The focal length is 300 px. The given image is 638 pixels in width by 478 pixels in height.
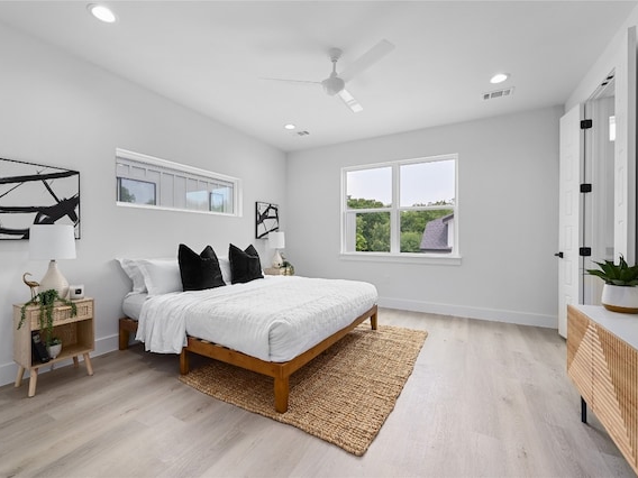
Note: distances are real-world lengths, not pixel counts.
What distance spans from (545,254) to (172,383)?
439 centimetres

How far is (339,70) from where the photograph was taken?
286 centimetres

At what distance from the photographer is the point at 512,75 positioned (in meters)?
3.06

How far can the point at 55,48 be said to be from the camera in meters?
2.49

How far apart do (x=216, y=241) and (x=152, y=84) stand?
2.01 m

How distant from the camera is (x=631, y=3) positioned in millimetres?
2133

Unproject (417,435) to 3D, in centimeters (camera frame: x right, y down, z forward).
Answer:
(56, 113, 173)

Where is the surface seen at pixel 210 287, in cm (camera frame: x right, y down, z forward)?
(-114, 51, 307)

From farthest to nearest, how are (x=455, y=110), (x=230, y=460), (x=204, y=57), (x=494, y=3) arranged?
1. (x=455, y=110)
2. (x=204, y=57)
3. (x=494, y=3)
4. (x=230, y=460)

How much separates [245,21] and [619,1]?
2.61m

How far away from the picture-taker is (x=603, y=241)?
2.94 meters

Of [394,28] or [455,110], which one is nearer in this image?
[394,28]

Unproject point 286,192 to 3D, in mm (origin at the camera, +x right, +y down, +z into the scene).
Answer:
(-624, -887, 5653)

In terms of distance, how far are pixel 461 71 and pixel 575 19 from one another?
2.79ft

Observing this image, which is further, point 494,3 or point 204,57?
point 204,57

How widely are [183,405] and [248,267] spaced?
184 cm

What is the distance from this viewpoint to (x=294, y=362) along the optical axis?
6.62ft

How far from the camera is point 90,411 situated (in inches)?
74.5

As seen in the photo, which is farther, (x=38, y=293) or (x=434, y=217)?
(x=434, y=217)

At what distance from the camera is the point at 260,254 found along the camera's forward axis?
4924mm

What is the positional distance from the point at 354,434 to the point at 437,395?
32.0 inches

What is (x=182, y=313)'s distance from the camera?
2412 mm

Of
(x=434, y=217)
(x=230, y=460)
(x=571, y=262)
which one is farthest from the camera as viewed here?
(x=434, y=217)
